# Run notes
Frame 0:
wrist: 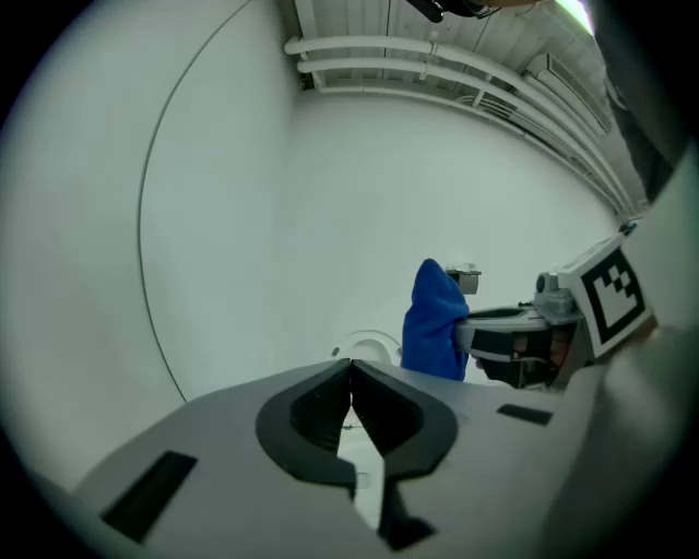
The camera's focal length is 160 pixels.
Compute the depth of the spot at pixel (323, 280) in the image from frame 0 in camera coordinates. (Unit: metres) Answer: 0.933 metres
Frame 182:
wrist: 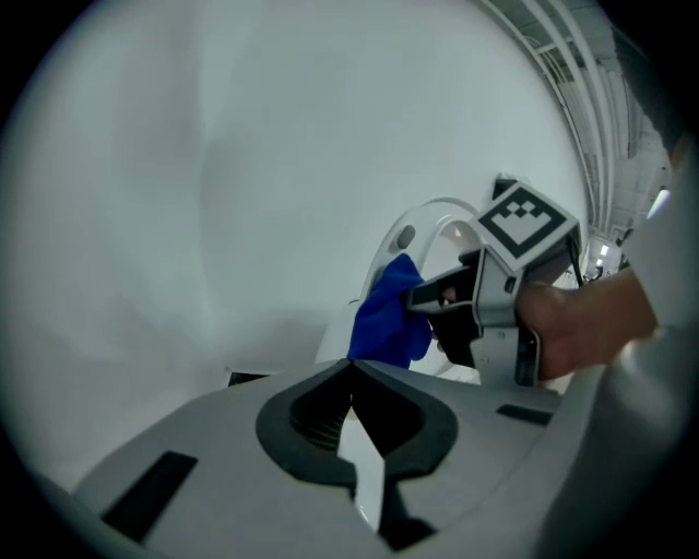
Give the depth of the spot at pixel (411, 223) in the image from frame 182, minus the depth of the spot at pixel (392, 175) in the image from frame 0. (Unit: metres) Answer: -0.700 metres
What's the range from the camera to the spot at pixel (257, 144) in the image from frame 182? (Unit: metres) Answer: 0.328 metres
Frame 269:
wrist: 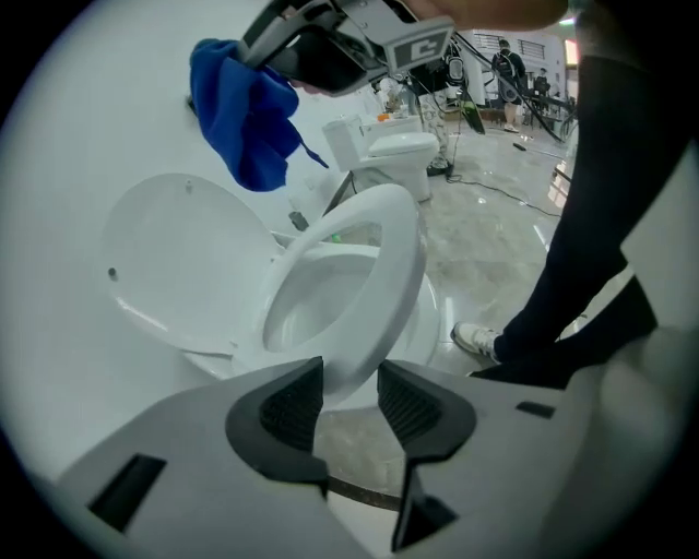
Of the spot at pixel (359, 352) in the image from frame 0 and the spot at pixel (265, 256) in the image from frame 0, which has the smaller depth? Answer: The spot at pixel (359, 352) in the image from frame 0
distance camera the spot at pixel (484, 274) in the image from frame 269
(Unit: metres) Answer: 0.641 metres
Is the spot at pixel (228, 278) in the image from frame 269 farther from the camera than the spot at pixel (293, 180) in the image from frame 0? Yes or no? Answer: No
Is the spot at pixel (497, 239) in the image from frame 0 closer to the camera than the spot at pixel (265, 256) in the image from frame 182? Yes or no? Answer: No
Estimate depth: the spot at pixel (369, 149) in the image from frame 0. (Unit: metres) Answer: 0.931 metres
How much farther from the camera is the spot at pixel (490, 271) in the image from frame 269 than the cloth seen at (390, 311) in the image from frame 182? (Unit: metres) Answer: 0.463 metres
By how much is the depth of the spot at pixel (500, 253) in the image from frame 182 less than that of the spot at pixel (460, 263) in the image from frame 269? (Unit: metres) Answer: 0.625 metres
